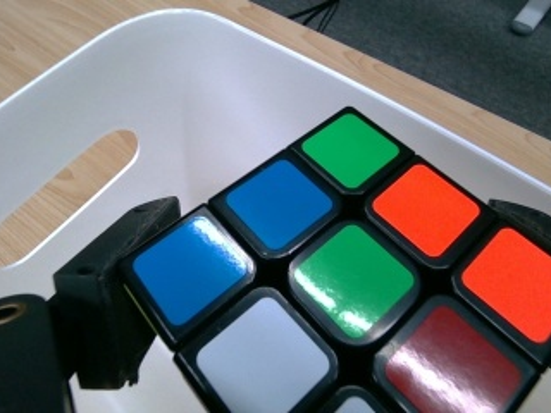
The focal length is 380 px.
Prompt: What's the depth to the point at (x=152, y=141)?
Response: 7.7 inches

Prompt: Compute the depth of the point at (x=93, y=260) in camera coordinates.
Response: 2.9 inches

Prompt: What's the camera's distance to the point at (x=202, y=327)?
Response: 2.6 inches

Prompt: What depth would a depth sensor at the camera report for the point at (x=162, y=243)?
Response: 2.9 inches

